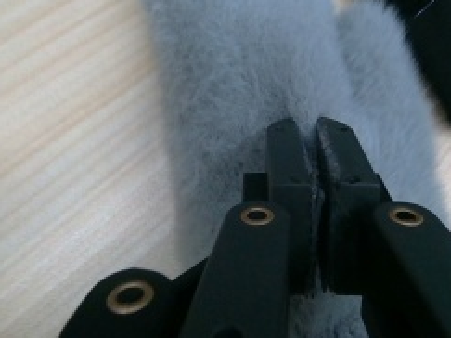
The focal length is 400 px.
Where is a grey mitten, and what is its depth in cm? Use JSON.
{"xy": [266, 60], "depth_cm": 13.5}
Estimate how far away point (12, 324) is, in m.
0.12
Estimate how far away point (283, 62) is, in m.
0.13
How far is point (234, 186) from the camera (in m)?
0.12
